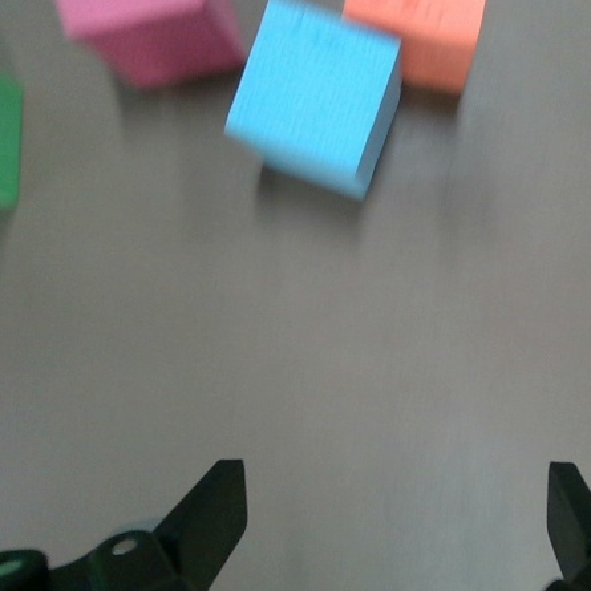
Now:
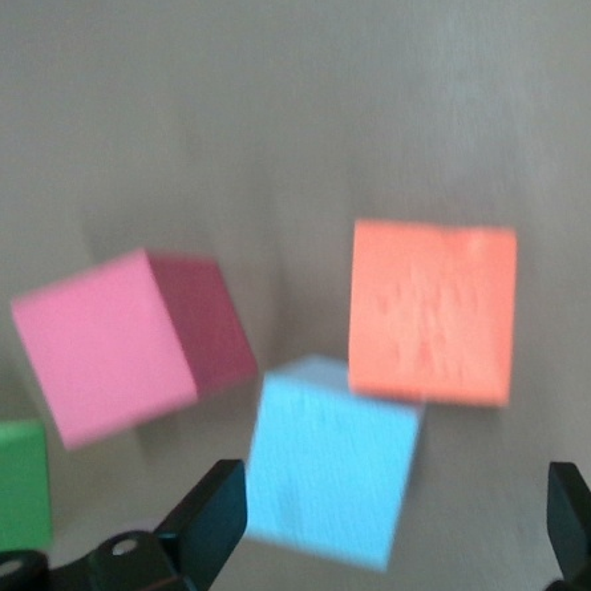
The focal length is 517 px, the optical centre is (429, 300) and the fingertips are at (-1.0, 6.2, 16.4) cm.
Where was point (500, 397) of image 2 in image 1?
[470, 39]
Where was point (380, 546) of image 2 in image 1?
[354, 158]
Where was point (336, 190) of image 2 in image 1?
out of view
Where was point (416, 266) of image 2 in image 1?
out of view
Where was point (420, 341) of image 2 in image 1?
out of view
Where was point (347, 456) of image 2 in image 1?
[334, 75]
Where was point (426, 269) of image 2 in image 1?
out of view
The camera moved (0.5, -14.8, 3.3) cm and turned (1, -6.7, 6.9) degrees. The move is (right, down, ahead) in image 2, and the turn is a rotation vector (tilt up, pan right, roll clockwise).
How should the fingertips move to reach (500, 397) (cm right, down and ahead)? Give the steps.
Match in image 1: (470, 39)
Lens distortion: small
Corrected for the turn = (470, 39) rotated by (-1, 6.7, -6.9) degrees = (499, 40)
Disparity in y = 40 - 397 = -357 px
Pixels from centre = 40 - 300 = -260 px
Depth = (focal length · move down - pixels from centre · move ahead) / disparity = (517 · (-14.8) - (-260) · 3.3) / (-357) = (-7651.6 - (-858)) / (-357) = -6793.6 / (-357) = 19.0 cm
Right of the camera = (x - centre x) · depth / focal length = (500 - 429) · 19.0 / 517 = 2.6 cm
Down from the camera = (y - centre y) · depth / focal length = (397 - 300) · 19.0 / 517 = 3.6 cm
Offset = (right, down, depth) - fingertips = (2.6, 3.6, 19.0) - (-1.0, 6.2, 16.4) = (3.6, -2.6, 2.6) cm
Is that point where the fingertips would close? no
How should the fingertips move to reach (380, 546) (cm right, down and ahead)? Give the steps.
Match in image 1: (354, 158)
Lens distortion: small
Corrected for the turn = (354, 158) rotated by (-1, 6.7, -6.9) degrees = (399, 176)
Disparity in y = 176 - 546 = -370 px
Pixels from centre = 176 - 300 = -124 px
Depth = (focal length · move down - pixels from centre · move ahead) / disparity = (517 · (-14.8) - (-124) · 3.3) / (-370) = (-7651.6 - (-409.2)) / (-370) = -7242.4 / (-370) = 19.6 cm
Right of the camera = (x - centre x) · depth / focal length = (380 - 429) · 19.6 / 517 = -1.9 cm
Down from the camera = (y - centre y) · depth / focal length = (546 - 300) · 19.6 / 517 = 9.3 cm
Offset = (right, down, depth) - fingertips = (-1.9, 9.3, 19.6) - (-1.0, 6.2, 16.4) = (-0.9, 3.1, 3.2) cm
Is that point where the fingertips would close? no
